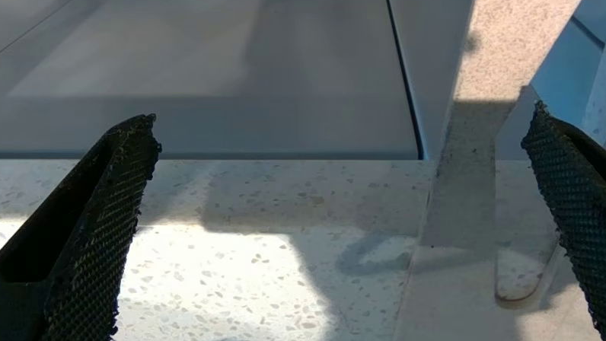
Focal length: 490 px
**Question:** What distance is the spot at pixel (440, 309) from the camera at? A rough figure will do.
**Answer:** 7 inches

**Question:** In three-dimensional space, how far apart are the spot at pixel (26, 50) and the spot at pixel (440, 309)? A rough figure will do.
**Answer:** 13 inches

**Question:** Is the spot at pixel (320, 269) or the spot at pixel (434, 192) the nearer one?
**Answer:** the spot at pixel (434, 192)

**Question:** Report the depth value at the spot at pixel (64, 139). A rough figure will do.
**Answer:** 10 inches

